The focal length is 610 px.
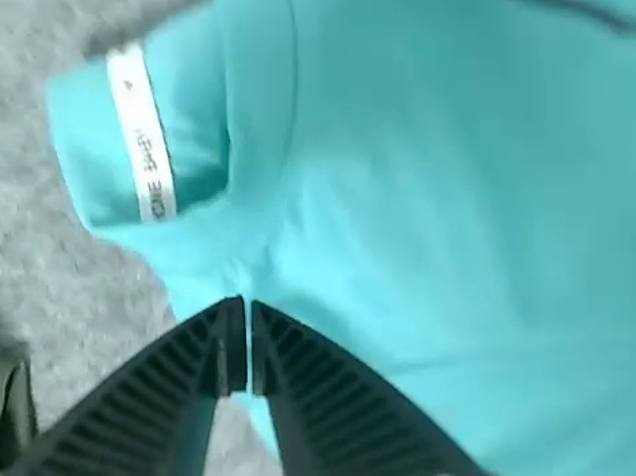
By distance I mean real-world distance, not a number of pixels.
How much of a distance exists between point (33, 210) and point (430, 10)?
14.0cm

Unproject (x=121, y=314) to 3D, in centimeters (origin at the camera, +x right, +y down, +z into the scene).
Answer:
(-6.6, 2.6, 20.3)

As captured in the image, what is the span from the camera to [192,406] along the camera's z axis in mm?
100

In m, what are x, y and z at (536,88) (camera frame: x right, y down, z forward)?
(0.058, -0.040, 0.164)

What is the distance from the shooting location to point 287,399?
0.103m

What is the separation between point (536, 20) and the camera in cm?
16.3

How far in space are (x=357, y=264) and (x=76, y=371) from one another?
0.362 feet

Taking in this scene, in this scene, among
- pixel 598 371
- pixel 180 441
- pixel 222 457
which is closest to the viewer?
pixel 180 441

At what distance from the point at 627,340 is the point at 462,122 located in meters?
0.078

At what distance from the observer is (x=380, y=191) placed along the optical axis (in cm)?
16.2

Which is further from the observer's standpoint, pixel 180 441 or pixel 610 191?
pixel 610 191

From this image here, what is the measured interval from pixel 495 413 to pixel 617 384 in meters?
0.036

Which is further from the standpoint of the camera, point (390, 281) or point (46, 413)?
point (46, 413)

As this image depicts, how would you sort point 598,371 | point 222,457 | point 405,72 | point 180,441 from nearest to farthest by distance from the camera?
point 180,441 → point 405,72 → point 598,371 → point 222,457

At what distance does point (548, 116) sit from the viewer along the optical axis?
0.165 m

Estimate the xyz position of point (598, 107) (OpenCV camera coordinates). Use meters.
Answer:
(0.074, -0.035, 0.165)

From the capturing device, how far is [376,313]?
0.556 feet

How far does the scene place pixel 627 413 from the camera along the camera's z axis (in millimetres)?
187

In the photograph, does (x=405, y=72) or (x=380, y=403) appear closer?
(x=380, y=403)

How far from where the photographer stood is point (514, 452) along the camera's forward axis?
184 mm

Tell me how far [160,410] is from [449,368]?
0.101m

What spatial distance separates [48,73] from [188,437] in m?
0.142

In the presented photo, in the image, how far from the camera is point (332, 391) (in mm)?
103
